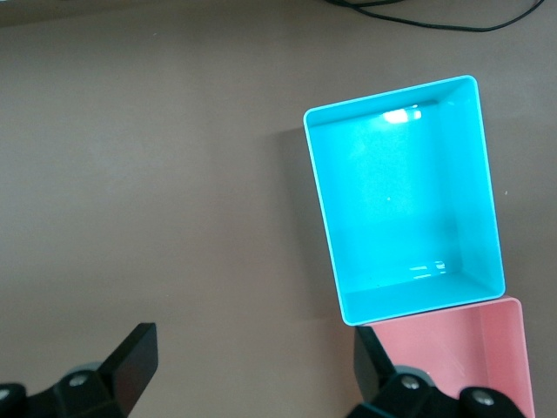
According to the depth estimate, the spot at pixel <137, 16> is 55.7 cm from the camera.
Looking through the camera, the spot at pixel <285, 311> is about 60.1 cm away.
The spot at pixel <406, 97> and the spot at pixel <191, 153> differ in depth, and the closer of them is the spot at pixel <406, 97>.
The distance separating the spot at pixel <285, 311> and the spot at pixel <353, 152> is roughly 30.1 cm.
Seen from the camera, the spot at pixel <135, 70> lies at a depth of 56.7 cm.
